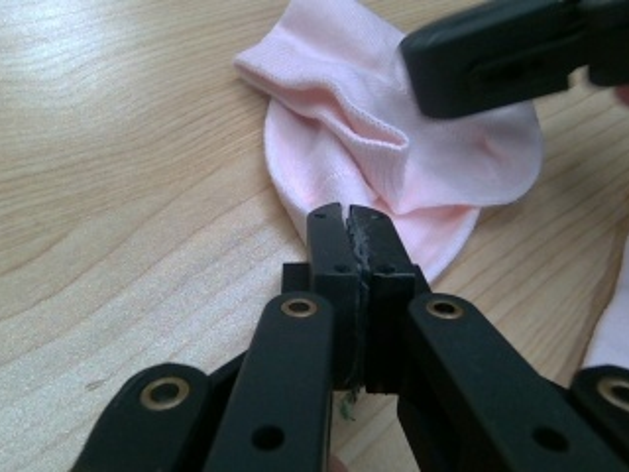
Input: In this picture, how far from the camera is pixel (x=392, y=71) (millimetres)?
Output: 132 millimeters
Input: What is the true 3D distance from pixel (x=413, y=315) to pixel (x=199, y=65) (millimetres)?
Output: 110 millimeters
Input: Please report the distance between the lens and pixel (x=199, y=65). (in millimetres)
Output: 136 millimeters
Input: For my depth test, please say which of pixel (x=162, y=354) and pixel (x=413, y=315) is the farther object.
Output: pixel (x=162, y=354)
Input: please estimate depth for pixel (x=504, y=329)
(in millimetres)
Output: 120 millimeters
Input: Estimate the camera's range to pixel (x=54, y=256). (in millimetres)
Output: 95 millimeters
